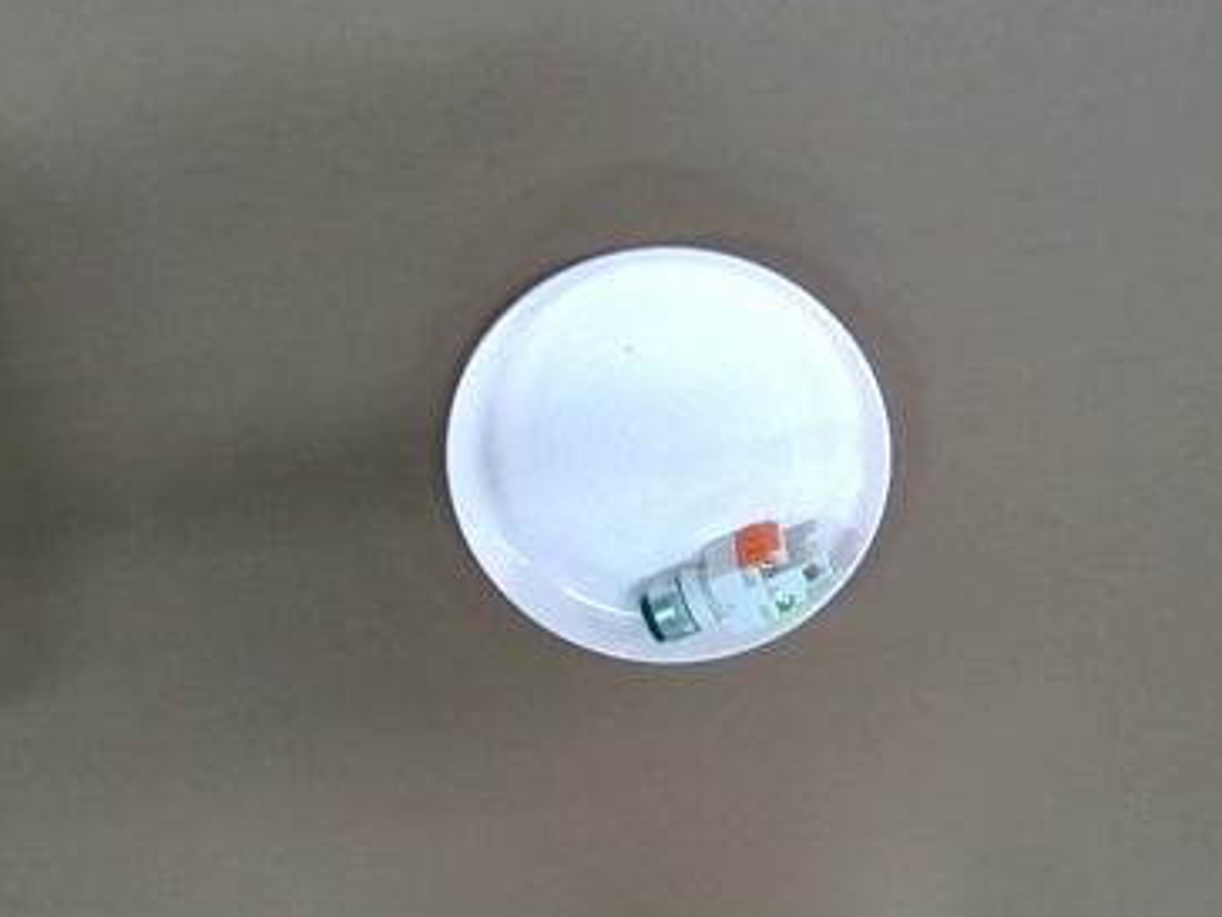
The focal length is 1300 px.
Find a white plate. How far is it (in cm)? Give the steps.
Location: (666, 394)
Edges: (448, 455), (887, 455)
Size in pixels = 887 - 448 = 439 px
Physical size: about 18.3 cm
Depth = focal length * physical size / size in pixels = 1300 * 18.3 / 439 = 54.2 cm
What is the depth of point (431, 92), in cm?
49.0
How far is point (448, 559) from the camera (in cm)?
57.5
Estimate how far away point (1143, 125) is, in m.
0.503
